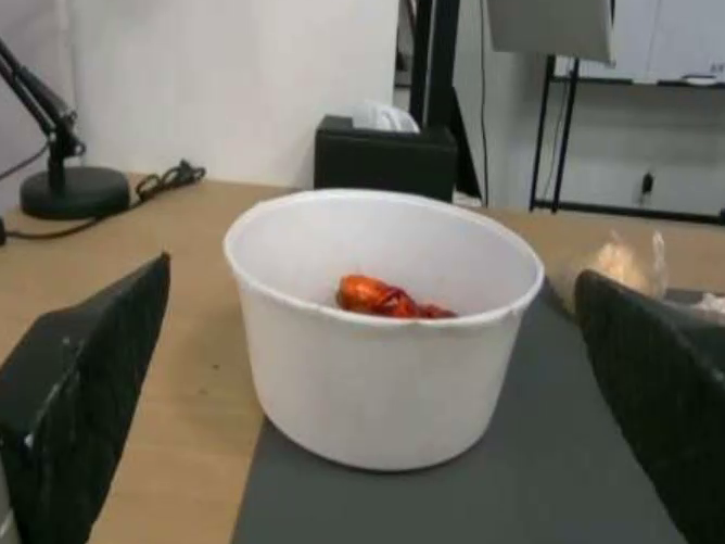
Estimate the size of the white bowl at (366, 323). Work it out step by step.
Actual span ~ 17.8 cm
Endpoints: (237, 281), (506, 370)
Apparent span = sqrt((506 - 237)**2 + (370 - 281)**2) = 283 px
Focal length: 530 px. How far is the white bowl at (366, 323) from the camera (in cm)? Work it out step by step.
Distance = focal length * actual span / apparent span = 530 * 17.8 / 283 = 33.3 cm
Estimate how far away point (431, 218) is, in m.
0.479
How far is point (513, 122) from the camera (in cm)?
293.4
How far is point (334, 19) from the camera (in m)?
0.814
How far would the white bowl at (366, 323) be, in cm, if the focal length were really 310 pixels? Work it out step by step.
Distance = focal length * actual span / apparent span = 310 * 17.8 / 283 = 19.5 cm
